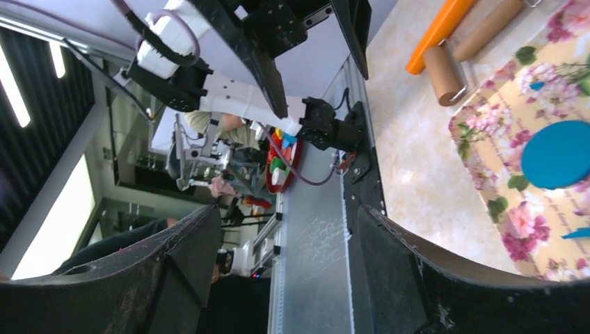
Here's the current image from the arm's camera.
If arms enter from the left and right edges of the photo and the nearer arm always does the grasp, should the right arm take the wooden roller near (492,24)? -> yes
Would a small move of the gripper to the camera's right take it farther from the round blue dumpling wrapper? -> no
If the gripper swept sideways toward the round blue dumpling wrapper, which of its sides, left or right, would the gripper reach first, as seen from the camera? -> left
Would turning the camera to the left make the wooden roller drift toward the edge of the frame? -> yes
